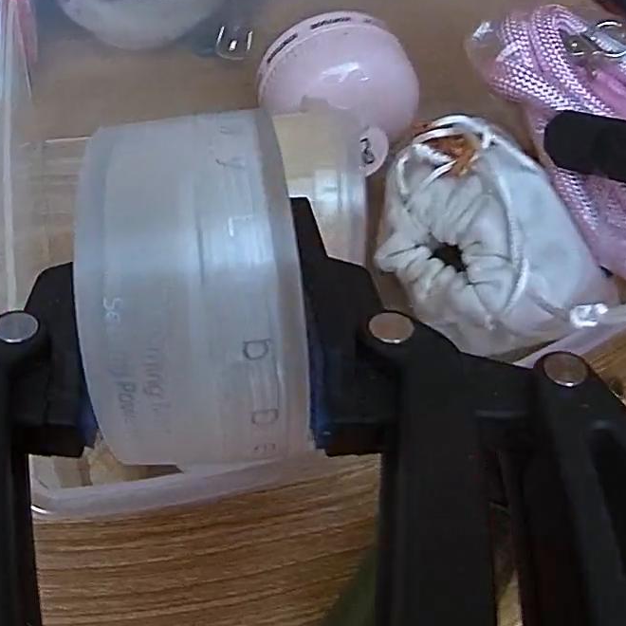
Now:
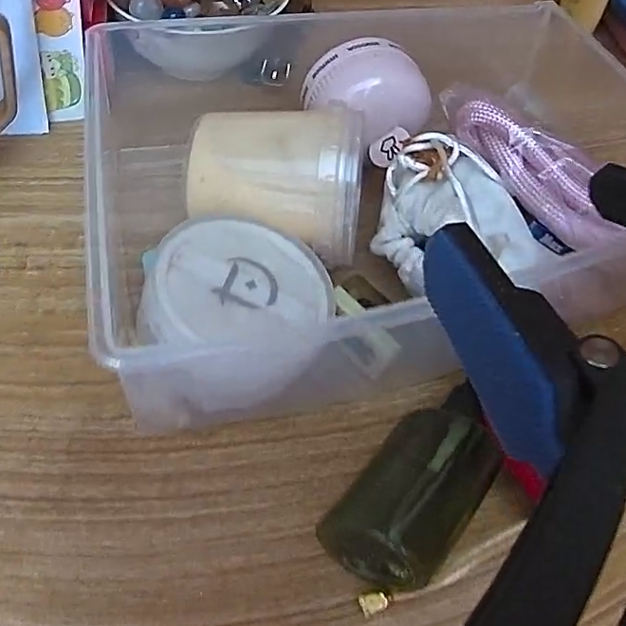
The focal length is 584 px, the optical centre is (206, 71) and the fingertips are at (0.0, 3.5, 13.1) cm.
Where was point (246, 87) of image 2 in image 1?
[198, 60]
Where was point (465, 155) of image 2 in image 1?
[495, 143]
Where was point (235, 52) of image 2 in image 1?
[185, 19]
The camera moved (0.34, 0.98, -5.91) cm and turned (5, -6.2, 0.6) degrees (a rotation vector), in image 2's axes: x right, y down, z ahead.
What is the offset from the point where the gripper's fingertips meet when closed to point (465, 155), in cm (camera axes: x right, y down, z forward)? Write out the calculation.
Match in image 1: (495, 143)
Lens distortion: large, but it mostly cancels out here
Corrected for the turn = (495, 143) rotated by (-5, 6.2, -0.6) degrees = (585, 198)
Parallax in x = 585 - 465 = 120 px
Pixels from centre = 585 - 206 = 379 px
Depth = (focal length × move right - pixels from centre × move ahead) / parallax = (584 × 0.34 - 379 × (-5.91)) / 120 = (198.56 - (-2239.89)) / 120 = 2438.45 / 120 = 20.3 cm
Right of the camera ≈ 9.7 cm
Down from the camera ≈ 3.2 cm
Offset = (right, down, depth) - fingertips = (9.7, 3.2, 20.3) - (0.0, 3.5, 13.1) = (9.7, -0.3, 7.2) cm
Between the fingers? no
